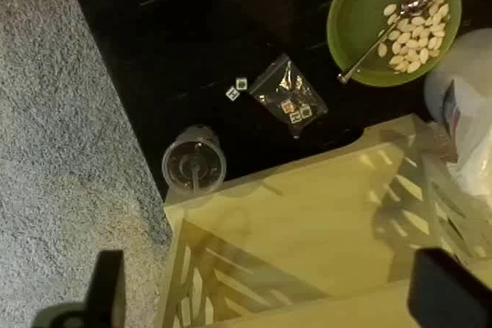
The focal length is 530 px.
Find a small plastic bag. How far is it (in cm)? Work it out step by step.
Location: (291, 96)
Edge pixels: (265, 70), (311, 122)
Apparent size = sqrt((311 - 265)^2 + (122 - 70)^2) = 69 px
True size ≈ 11.4 cm
Distance from the camera = focal length * true size / apparent size = 530 * 11.4 / 69 = 87.6 cm
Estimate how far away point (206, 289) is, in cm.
87.2
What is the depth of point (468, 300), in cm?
13.1
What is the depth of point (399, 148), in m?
0.80
